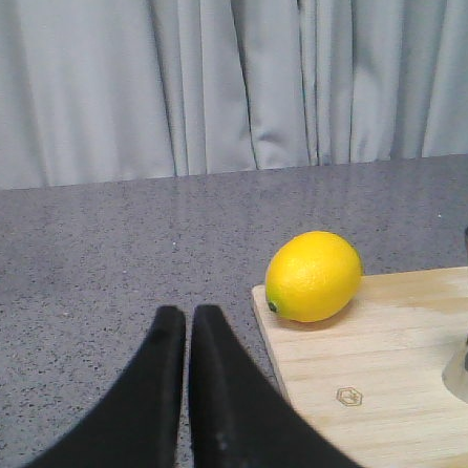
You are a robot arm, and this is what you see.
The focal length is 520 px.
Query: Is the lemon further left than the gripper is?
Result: No
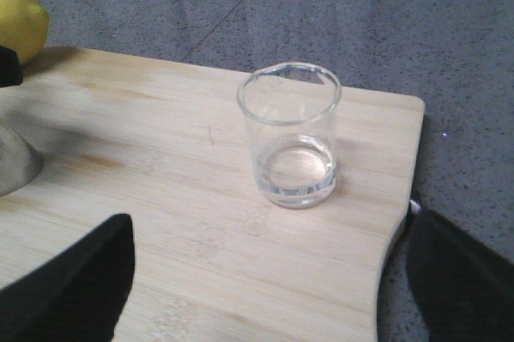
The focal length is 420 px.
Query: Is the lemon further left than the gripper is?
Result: Yes
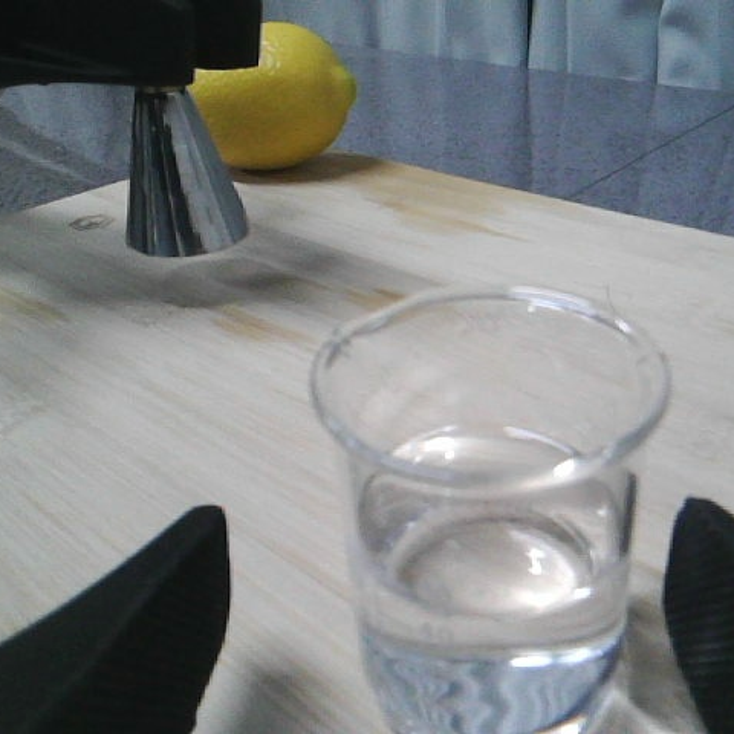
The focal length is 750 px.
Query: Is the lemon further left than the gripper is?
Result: Yes
